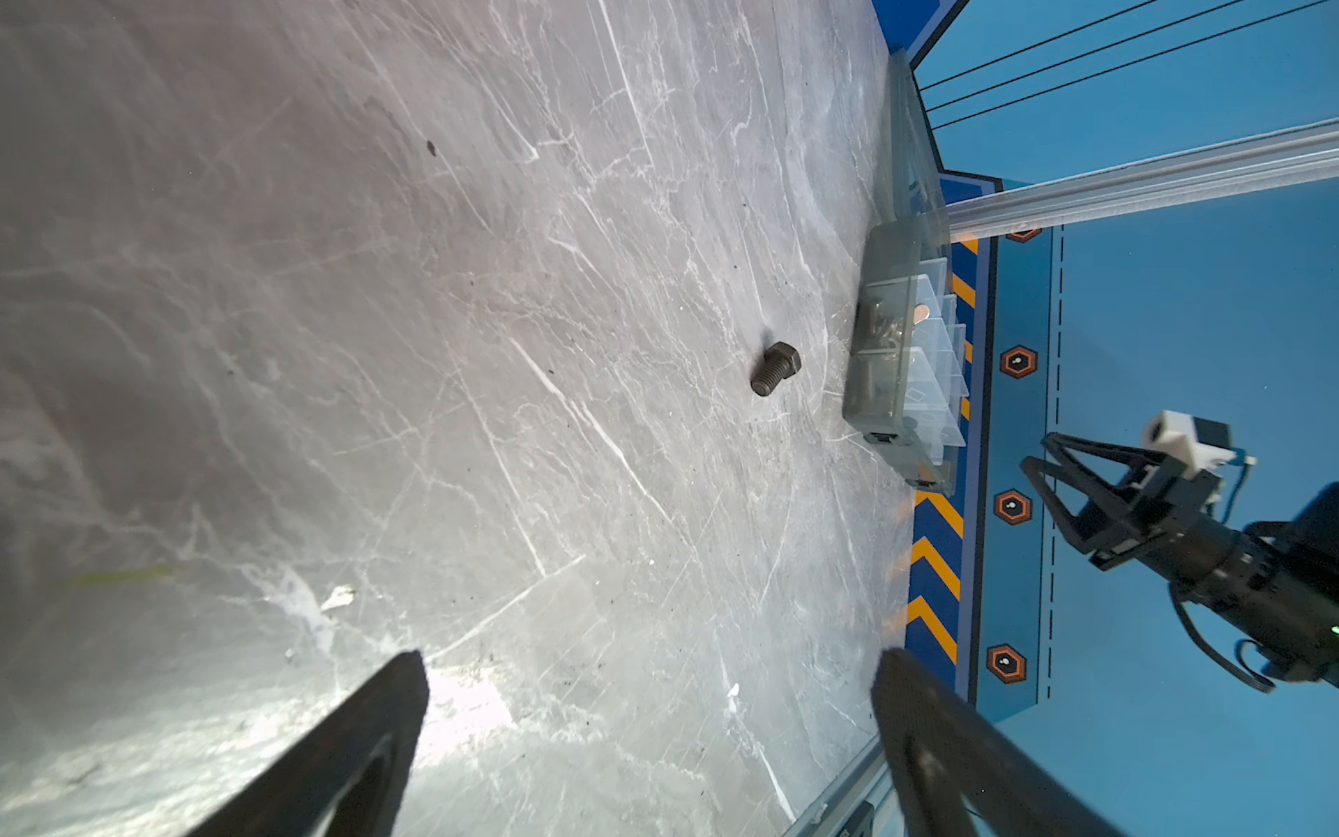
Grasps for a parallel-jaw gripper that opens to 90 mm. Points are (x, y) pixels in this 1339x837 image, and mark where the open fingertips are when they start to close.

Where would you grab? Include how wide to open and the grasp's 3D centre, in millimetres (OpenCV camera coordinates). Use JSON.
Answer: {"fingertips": [[746, 417], [788, 335]], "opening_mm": 76, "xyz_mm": [77, -22, 309]}

